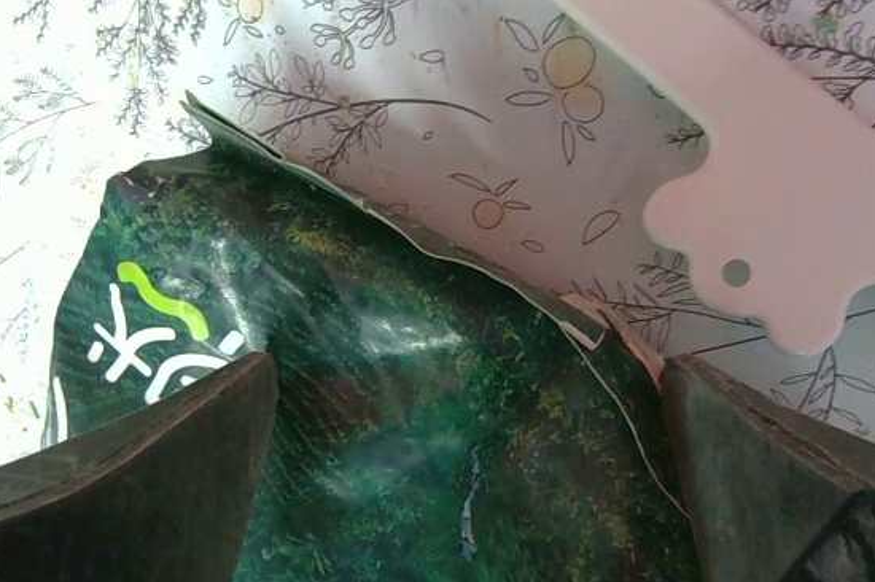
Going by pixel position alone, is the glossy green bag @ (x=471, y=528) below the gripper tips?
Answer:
yes
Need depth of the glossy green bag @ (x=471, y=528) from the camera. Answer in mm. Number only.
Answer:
138
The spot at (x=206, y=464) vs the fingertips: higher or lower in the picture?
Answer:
lower
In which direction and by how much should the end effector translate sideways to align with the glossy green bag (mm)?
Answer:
right 1
